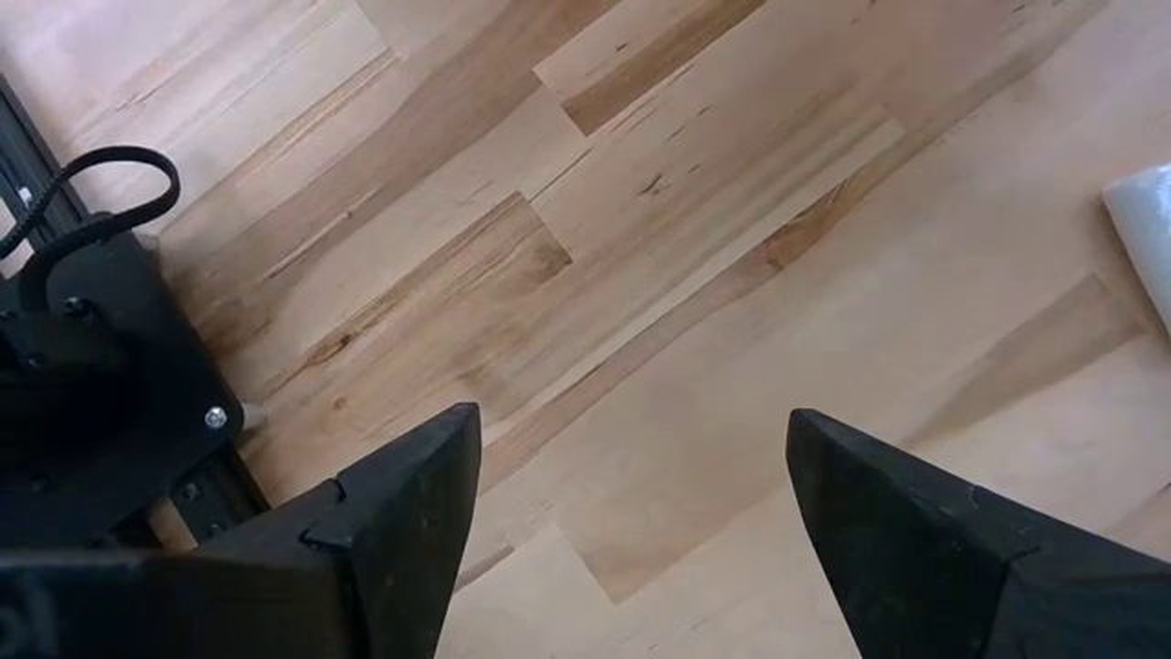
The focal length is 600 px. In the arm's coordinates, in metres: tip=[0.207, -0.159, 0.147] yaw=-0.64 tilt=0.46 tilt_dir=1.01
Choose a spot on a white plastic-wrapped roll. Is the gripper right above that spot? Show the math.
White plastic-wrapped roll: pixel (1137, 198)
Where the gripper would land: (627, 416)
Error right in the picture ≈ 0.201 m
Error up in the picture ≈ 0.086 m
Picture right, in the arm's axes = (cos(yaw), sin(yaw)) = (cos(-0.64), sin(-0.64)) = (0.802, -0.597)
Picture up, in the arm's axes = (-sin(yaw), cos(yaw)) = (0.597, 0.802)
Move = error right × picture right + error up × picture up = 0.201 × (0.802, -0.597) + 0.086 × (0.597, 0.802) = (0.213, -0.051) m
Goal = tip + move = (0.207, -0.159) + (0.213, -0.051) = (0.420, -0.210) m
Length of the move = √(0.213² + (-0.051)²) = 0.219 m
Lined up (within 0.02 m)? 0.219 ≥ 0.02, so no
